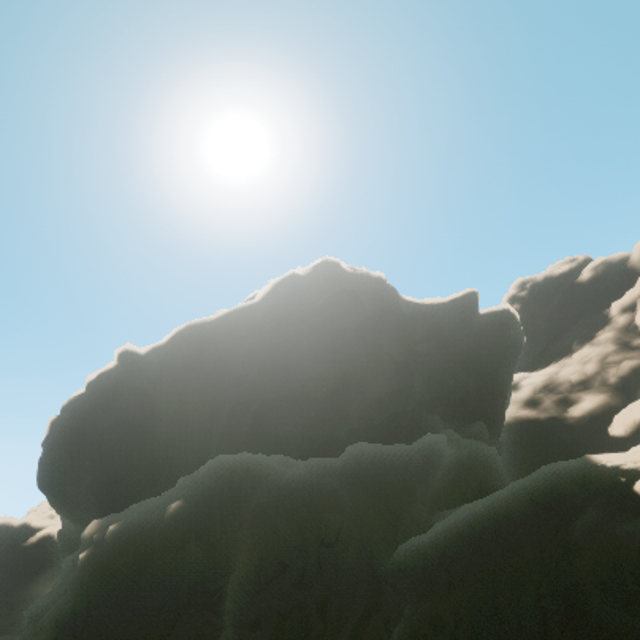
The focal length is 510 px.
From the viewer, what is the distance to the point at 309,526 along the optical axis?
2067 centimetres

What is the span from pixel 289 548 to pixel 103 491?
94.3ft

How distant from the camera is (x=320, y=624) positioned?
1828cm

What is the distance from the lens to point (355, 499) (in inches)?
905

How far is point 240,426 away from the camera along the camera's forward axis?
1524 inches

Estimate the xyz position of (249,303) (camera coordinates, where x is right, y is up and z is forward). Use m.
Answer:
(-6.35, 1.20, 45.90)

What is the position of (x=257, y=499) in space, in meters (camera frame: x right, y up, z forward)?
(-2.67, -7.76, 21.03)

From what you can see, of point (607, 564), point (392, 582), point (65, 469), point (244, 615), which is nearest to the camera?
point (607, 564)

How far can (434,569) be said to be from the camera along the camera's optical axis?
63.3 ft

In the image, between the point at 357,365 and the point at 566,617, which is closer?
the point at 566,617

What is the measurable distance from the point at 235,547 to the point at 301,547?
3228 millimetres

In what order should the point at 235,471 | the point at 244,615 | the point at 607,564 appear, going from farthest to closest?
the point at 235,471 → the point at 244,615 → the point at 607,564

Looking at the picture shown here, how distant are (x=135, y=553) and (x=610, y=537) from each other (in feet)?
57.7

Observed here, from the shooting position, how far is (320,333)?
4301 cm

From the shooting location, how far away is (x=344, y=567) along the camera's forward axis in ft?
66.7

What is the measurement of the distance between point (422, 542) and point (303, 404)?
2172 centimetres

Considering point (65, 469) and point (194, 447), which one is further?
point (65, 469)

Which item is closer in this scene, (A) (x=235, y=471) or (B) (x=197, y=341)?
(A) (x=235, y=471)

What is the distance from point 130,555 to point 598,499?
18.2 metres

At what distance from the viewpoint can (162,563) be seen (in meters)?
19.9

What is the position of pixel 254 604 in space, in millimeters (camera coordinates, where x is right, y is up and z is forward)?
(-2505, -10864, 18411)

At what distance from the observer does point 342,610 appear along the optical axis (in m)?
19.3

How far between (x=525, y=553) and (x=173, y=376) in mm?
34149
